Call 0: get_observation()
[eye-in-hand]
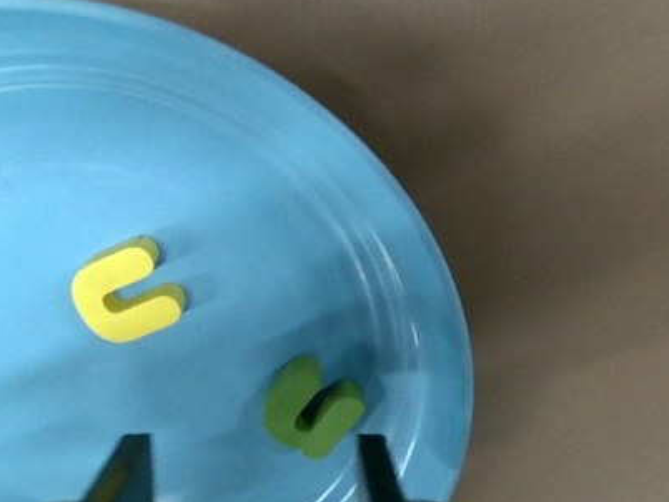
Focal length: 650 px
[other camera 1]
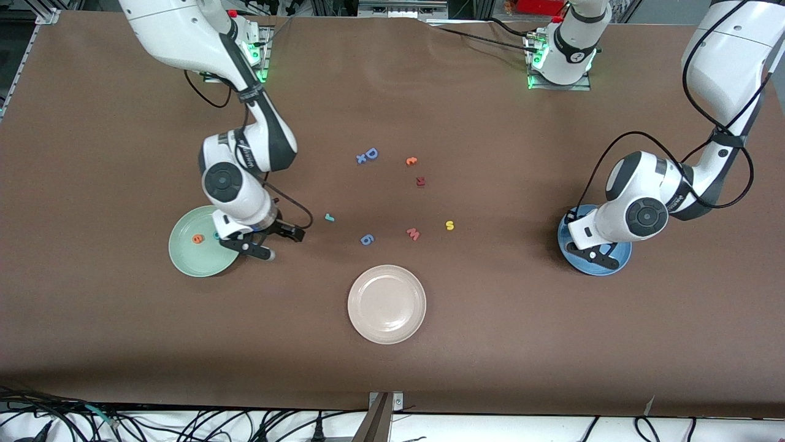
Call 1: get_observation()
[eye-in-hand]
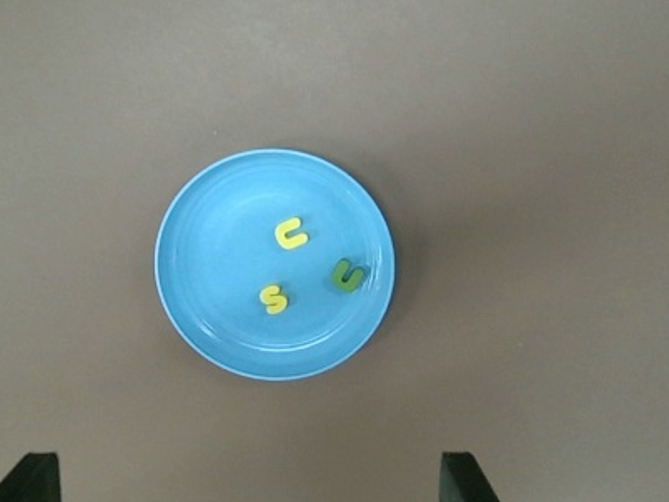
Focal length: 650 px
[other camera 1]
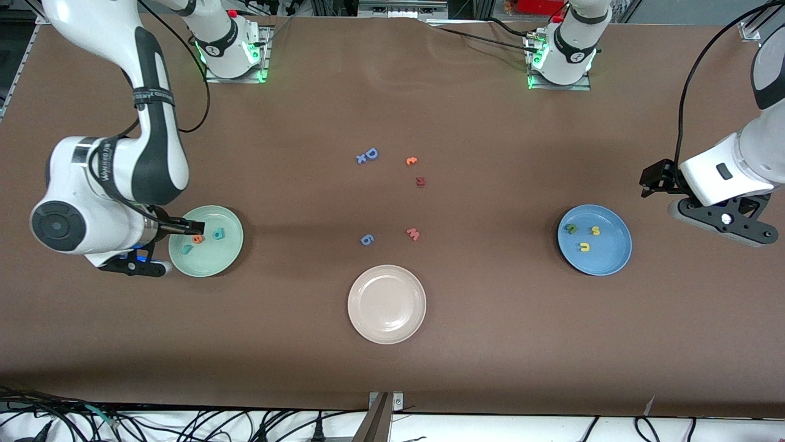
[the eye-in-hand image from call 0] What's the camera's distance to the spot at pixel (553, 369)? 0.185 metres or so.
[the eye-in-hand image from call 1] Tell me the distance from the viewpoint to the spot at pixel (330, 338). 0.557 metres.
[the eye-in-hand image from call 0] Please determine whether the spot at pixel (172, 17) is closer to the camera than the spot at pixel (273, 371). yes
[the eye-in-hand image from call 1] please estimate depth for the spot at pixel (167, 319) The camera is 0.563 metres from the spot at pixel (167, 319).
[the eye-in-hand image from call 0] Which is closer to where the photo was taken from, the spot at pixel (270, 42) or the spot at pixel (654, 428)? The spot at pixel (270, 42), it seems.
